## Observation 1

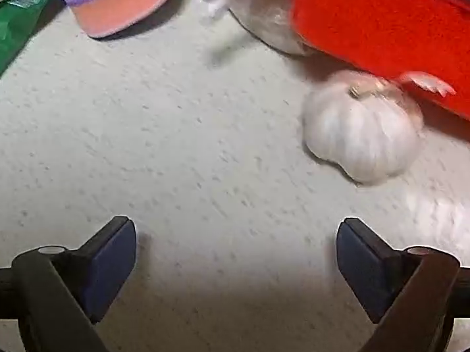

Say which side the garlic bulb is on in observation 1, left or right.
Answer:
right
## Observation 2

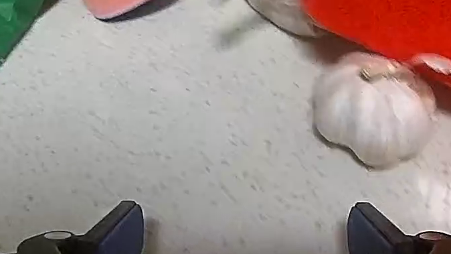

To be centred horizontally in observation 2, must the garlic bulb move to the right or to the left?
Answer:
left
